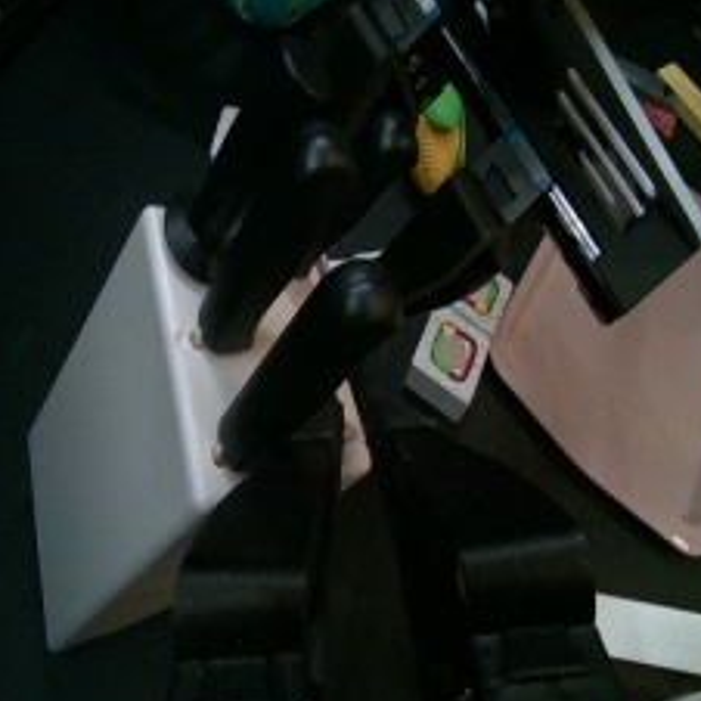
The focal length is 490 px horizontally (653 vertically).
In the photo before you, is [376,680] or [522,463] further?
[522,463]

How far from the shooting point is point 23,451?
8.64 inches

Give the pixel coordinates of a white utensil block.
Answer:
(119, 426)

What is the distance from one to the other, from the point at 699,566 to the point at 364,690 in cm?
19.3

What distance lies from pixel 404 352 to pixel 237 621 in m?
0.214

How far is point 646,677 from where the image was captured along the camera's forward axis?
0.719ft

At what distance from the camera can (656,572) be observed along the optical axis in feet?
0.857

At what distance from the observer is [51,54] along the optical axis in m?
0.298

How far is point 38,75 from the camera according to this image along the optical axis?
0.953ft

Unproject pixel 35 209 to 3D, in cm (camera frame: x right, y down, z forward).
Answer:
(-17.2, -5.8, 26.1)

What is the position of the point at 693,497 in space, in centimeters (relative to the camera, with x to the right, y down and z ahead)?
(19.4, 6.2, 27.6)

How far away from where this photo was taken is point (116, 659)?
7.77 inches

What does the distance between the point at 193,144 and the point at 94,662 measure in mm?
213

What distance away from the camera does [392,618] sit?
0.222m

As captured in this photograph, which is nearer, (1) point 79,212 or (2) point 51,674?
(2) point 51,674

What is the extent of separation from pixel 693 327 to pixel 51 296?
1.268ft

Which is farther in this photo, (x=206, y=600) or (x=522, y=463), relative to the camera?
(x=522, y=463)

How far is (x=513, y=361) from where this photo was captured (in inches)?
11.24
